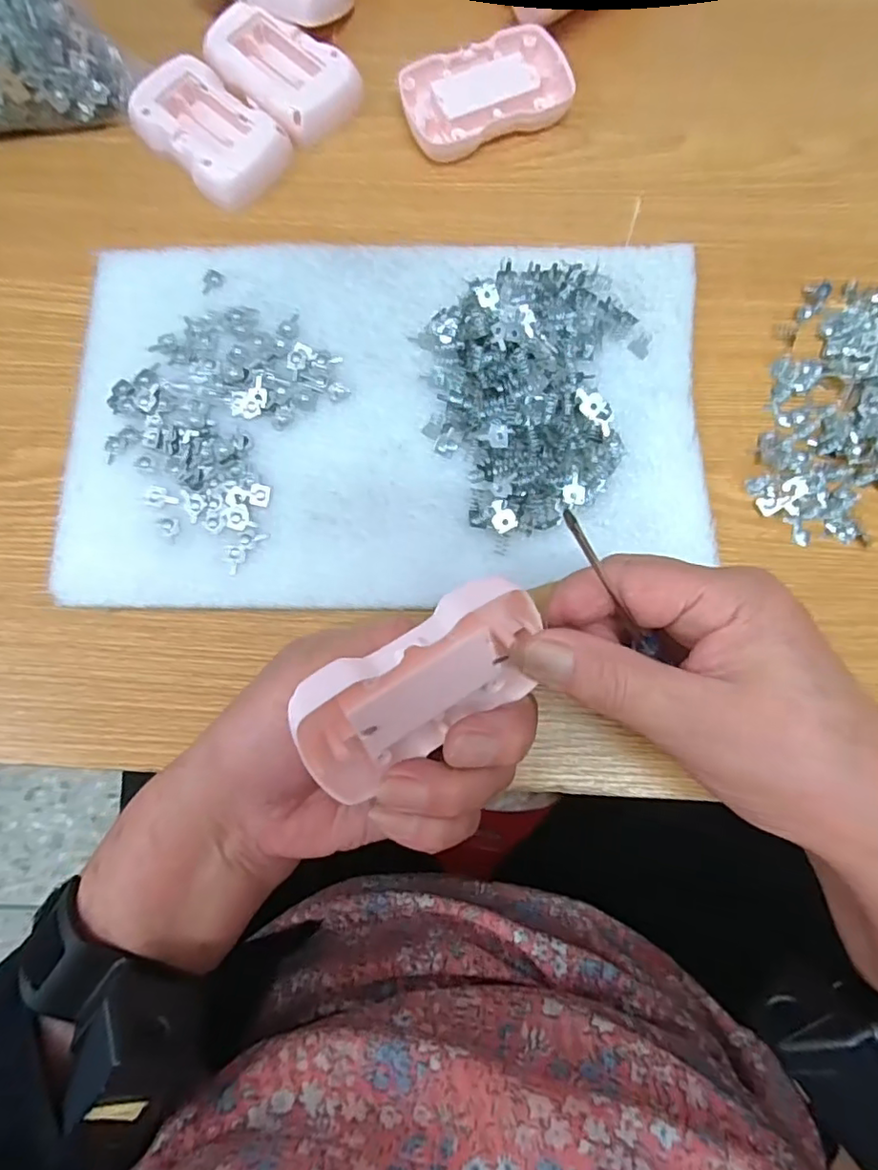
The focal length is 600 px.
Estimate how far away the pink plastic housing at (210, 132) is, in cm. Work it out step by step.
Edge pixels: (144, 77), (270, 186)
Actual size ~ 9.0 cm
Apparent size = sqrt((270 - 144)**2 + (186 - 77)**2) = 167 px
Distance from the camera = focal length * actual size / apparent size = 600 * 9.0 / 167 = 32.3 cm
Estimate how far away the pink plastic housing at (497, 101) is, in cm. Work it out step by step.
Edge pixels: (406, 121), (569, 62)
Actual size ~ 9.5 cm
Apparent size = sqrt((569 - 406)**2 + (121 - 62)**2) = 173 px
Distance from the camera = focal length * actual size / apparent size = 600 * 9.5 / 173 = 32.9 cm
